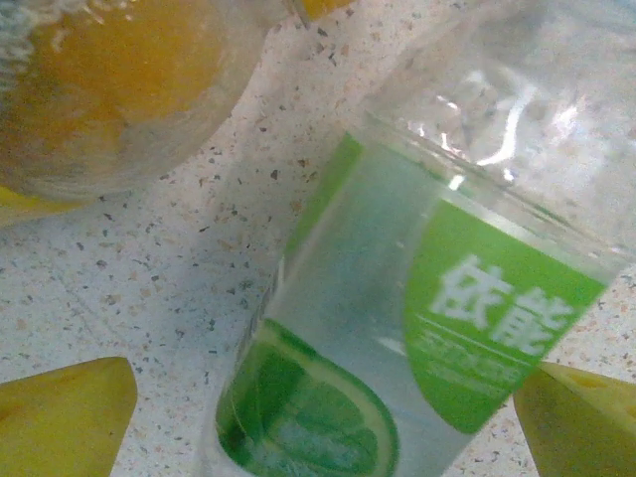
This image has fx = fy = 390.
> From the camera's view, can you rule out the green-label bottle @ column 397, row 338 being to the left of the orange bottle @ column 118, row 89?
Yes.
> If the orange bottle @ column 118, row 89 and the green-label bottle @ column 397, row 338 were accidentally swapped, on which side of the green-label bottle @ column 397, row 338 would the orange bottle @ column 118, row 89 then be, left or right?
Right.
